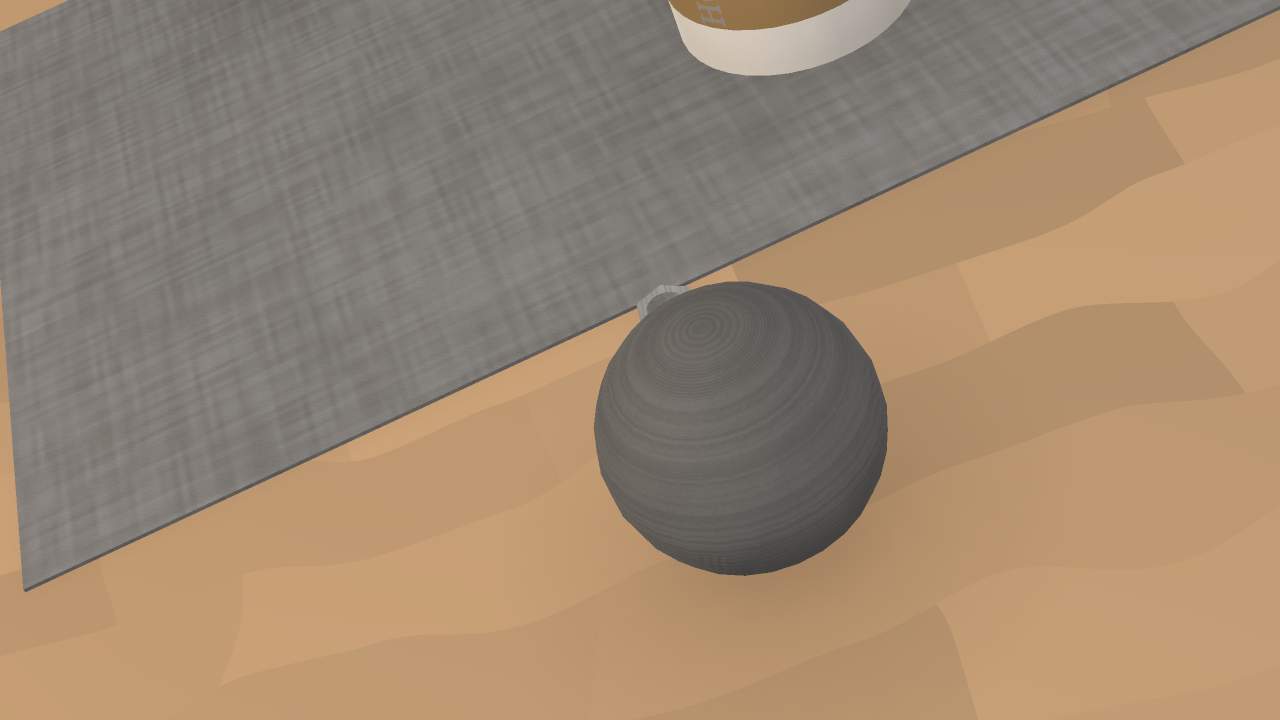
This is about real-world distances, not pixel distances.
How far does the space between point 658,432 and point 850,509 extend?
0.040 m

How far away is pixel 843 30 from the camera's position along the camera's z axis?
462mm

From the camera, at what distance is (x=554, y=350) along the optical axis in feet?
1.395

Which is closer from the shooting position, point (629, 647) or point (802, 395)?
point (802, 395)

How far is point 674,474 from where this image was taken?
327mm

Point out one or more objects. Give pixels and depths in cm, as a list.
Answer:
- ball (741, 428): 32.3 cm

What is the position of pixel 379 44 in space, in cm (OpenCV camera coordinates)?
(-7.8, -9.4, 53.9)

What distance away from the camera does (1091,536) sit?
34.4 cm

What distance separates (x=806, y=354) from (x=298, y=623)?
134mm

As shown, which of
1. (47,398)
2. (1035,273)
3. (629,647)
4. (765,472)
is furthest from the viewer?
(47,398)

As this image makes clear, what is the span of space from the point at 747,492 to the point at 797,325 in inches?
1.29

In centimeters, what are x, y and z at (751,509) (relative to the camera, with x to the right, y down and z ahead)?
(2.0, 2.7, 32.6)

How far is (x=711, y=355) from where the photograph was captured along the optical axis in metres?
0.327

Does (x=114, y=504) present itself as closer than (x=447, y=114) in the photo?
Yes

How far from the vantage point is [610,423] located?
338mm

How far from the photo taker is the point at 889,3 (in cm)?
46.6

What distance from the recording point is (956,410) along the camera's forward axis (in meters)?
0.375

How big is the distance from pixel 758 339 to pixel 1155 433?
0.087 metres
